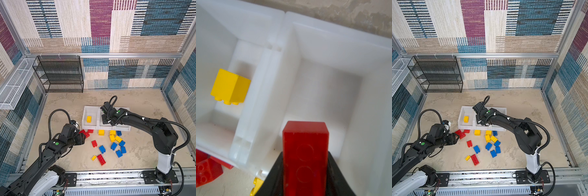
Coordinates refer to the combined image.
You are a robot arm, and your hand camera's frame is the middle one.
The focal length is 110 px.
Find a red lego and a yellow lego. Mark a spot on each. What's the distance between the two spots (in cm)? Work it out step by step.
Red lego: pixel (305, 141), depth ≈ 7.3 cm
Yellow lego: pixel (229, 86), depth ≈ 15.8 cm
Gap in the image plane ≈ 11.6 cm
Depth gap = 15.8 - 7.3 = 8.5 cm
Total distance = √(gap in the image plane² + depth gap²) = √(11.6² + 8.5²) = 14.4 cm
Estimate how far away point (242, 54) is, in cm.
19.3
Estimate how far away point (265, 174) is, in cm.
13.4
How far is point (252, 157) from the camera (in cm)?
10.8
